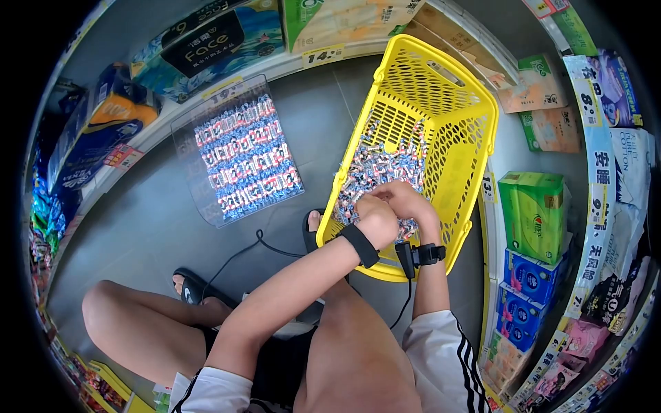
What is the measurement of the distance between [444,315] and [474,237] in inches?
20.44

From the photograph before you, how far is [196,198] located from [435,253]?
0.599 meters

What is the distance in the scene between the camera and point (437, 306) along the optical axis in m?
0.332

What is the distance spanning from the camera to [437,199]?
0.509 meters

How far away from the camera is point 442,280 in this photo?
340 millimetres

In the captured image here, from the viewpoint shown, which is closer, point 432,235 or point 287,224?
point 432,235

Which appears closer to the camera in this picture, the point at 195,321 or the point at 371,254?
the point at 371,254

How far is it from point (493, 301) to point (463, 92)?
2.584 feet

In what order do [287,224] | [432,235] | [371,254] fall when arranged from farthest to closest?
[287,224]
[432,235]
[371,254]

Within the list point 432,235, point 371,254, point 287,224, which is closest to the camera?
point 371,254

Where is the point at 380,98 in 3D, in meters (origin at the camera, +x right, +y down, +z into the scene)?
(0.109, -0.337, 0.537)

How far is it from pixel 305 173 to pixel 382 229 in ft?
1.116

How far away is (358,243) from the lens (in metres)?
0.284

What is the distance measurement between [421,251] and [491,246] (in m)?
0.453

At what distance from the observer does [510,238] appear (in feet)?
1.829

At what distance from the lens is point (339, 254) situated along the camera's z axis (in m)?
0.281

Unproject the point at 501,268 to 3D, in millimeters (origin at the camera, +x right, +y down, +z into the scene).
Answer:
(600, 204, 612)

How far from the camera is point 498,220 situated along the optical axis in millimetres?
559

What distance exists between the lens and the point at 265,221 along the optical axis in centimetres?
57.2

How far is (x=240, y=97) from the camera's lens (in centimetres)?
44.5

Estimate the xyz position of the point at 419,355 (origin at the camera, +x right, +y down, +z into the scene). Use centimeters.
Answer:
(12.5, 22.9, 27.3)

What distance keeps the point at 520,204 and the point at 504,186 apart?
0.255 feet
